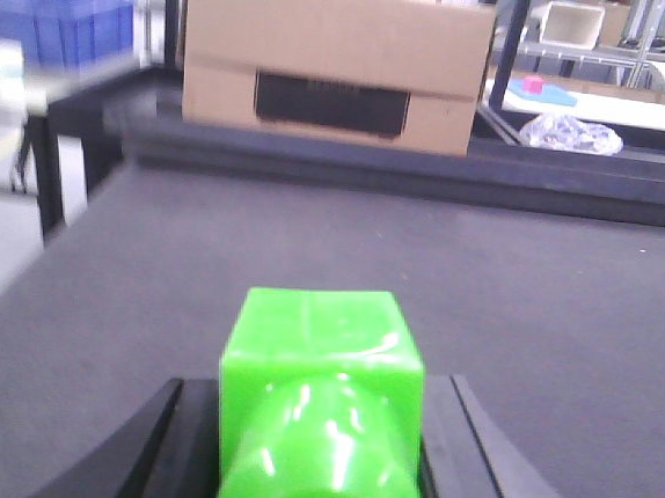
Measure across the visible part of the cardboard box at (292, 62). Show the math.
Real size ≈ 45.3 cm
Endpoints: (185, 52), (482, 82)
Apparent size = √((482 − 185)² + (82 − 52)²) = 299 px
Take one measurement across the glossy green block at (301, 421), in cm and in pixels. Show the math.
Real size ≈ 3.1 cm
Endpoints: (220, 421), (419, 423)
Apparent size = √((419 − 220)² + (423 − 421)²) = 199 px
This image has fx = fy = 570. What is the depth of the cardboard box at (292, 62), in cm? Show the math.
Depth = focal length × real size / apparent size = 570 × 45.3 / 299 = 86.4 cm
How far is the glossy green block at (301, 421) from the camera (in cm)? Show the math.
Depth = focal length × real size / apparent size = 570 × 3.1 / 199 = 8.9 cm
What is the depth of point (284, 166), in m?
0.91
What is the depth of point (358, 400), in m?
0.09
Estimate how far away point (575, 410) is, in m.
0.50
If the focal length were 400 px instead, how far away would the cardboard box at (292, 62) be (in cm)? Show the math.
Depth = focal length × real size / apparent size = 400 × 45.3 / 299 = 60.6 cm
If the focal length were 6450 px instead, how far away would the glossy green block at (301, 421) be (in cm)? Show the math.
Depth = focal length × real size / apparent size = 6450 × 3.1 / 199 = 100.5 cm
